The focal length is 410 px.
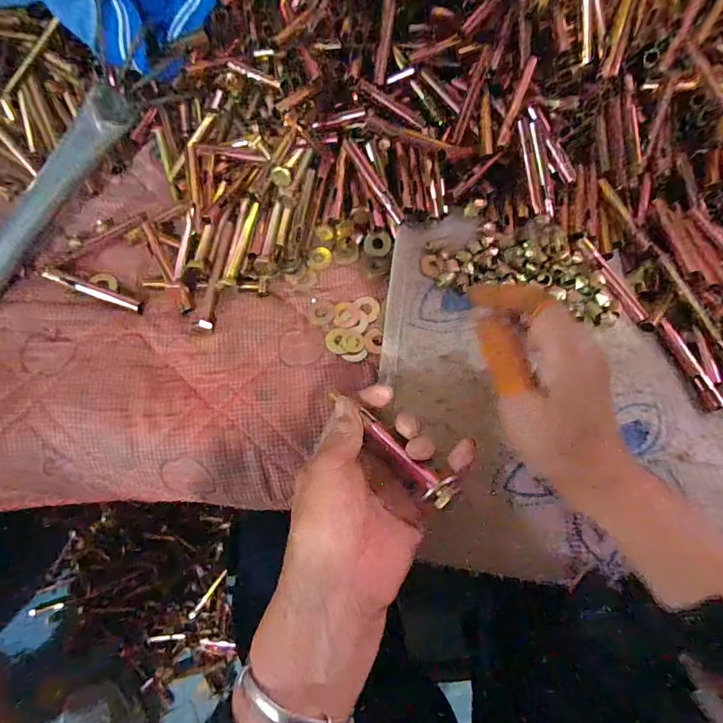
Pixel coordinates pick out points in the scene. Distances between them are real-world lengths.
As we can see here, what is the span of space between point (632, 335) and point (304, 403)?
27.4cm

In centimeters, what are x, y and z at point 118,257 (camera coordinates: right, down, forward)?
(-21.2, -9.0, 35.6)

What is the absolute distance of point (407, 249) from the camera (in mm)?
357

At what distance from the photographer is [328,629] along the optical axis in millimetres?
193

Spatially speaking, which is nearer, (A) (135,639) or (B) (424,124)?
(B) (424,124)

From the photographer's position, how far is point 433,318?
333 millimetres

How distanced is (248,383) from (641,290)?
1.155 ft

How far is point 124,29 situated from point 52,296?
0.26 meters

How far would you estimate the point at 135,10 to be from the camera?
14.51 inches

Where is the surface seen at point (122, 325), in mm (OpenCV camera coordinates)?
(-191, -29, 329)

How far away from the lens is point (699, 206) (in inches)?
14.66

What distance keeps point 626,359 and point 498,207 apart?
173 millimetres

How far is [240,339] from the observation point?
33.2 centimetres

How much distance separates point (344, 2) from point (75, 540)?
2.656ft

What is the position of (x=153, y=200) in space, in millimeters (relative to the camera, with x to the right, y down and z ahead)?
(-200, -154, 392)

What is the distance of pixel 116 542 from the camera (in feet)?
2.13

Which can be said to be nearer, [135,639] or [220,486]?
[220,486]

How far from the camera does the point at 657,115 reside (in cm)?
37.7

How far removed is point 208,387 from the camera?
1.028ft

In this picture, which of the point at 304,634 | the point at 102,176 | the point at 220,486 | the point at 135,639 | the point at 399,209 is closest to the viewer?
the point at 304,634

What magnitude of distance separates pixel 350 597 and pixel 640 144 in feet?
1.47

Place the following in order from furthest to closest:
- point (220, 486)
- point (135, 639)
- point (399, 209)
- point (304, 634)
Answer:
point (135, 639) > point (399, 209) > point (220, 486) > point (304, 634)

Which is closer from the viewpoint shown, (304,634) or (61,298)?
(304,634)
